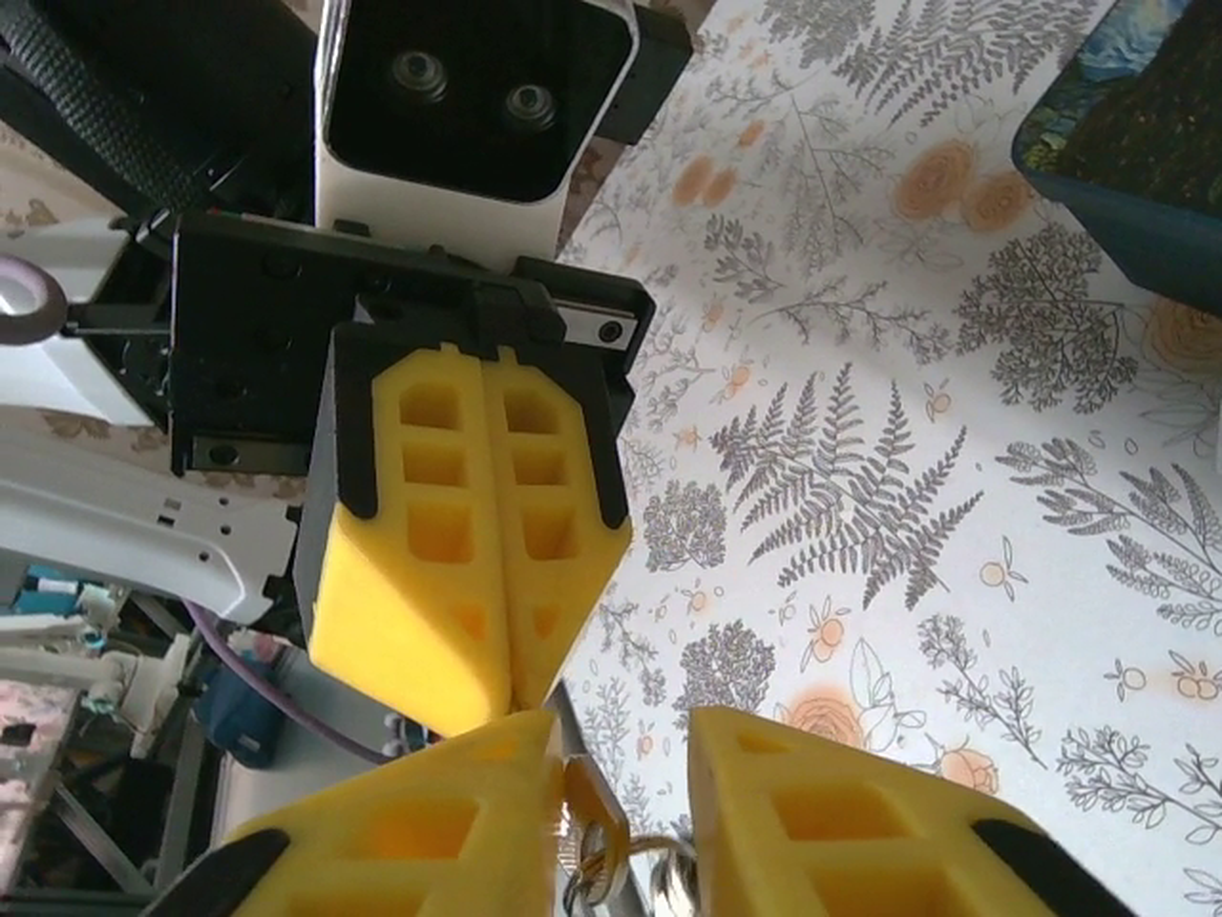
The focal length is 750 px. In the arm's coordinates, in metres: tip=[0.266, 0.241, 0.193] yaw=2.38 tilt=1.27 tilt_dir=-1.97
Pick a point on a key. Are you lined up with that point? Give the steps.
Key: at (583, 784)
Spot straight below the gripper: (1172, 879)
Offset right in the image ~ -0.013 m
Offset up in the image ~ -0.002 m
Image right, in the arm's axes = (cos(yaw), sin(yaw)) = (cos(2.38), sin(2.38)) = (-0.724, 0.690)
Image up, in the arm's axes = (-sin(yaw), cos(yaw)) = (-0.690, -0.724)
Move = offset right * image right + offset up * image up = -0.013 * (-0.724, 0.690) + (-0.002) * (-0.690, -0.724) = (0.011, -0.008) m
Goal = tip + move = (0.266, 0.241) + (0.011, -0.008) = (0.277, 0.233) m
Length of the move = sqrt(0.011**2 + (-0.008)**2) = 0.014 m
Lined up (within 0.02 m)? 0.014 < 0.02, so yes
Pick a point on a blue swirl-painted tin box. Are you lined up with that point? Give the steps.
Blue swirl-painted tin box: at (1146, 153)
Spot straight below the gripper: (1172, 879)
Offset right in the image ~ 0.084 m (as if seen from straight overhead; perspective puts the point's pixel left of the landing spot)
Offset up in the image ~ 0.139 m
Image right, in the arm's axes = (cos(yaw), sin(yaw)) = (cos(2.38), sin(2.38)) = (-0.724, 0.690)
Image up, in the arm's axes = (-sin(yaw), cos(yaw)) = (-0.690, -0.724)
Move = offset right * image right + offset up * image up = 0.084 * (-0.724, 0.690) + 0.139 * (-0.690, -0.724) = (-0.157, -0.043) m
Goal = tip + move = (0.266, 0.241) + (-0.157, -0.043) = (0.109, 0.198) m
Length of the move = sqrt((-0.157)**2 + (-0.043)**2) = 0.163 m
Lined up (within 0.02 m)? 0.163 >= 0.02, so no
